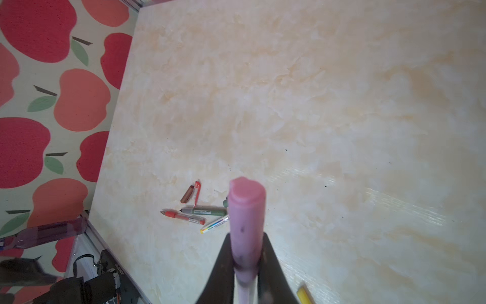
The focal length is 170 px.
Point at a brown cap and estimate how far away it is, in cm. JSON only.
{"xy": [186, 194], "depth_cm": 36.5}
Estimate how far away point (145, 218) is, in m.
0.439
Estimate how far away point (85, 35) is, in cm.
52.9
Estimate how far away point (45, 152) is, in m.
0.516
